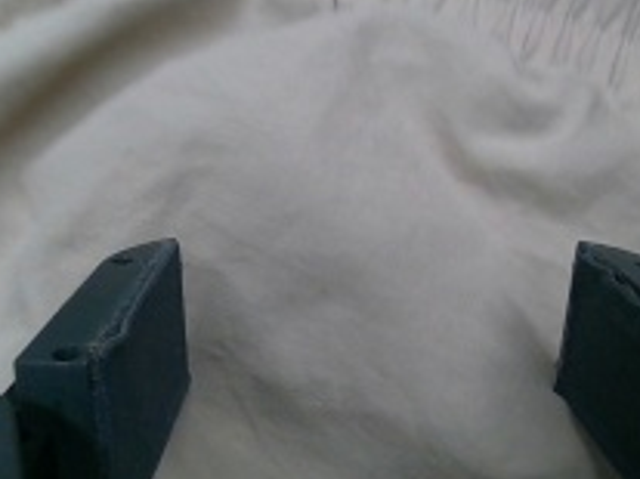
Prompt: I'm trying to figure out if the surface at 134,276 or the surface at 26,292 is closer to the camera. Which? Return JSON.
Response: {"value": "surface at 134,276"}

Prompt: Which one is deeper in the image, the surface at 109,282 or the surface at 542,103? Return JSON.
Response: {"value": "surface at 542,103"}

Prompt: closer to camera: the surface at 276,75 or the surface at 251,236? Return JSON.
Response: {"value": "surface at 251,236"}

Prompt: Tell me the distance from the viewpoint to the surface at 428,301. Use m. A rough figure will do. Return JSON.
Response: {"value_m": 0.11}

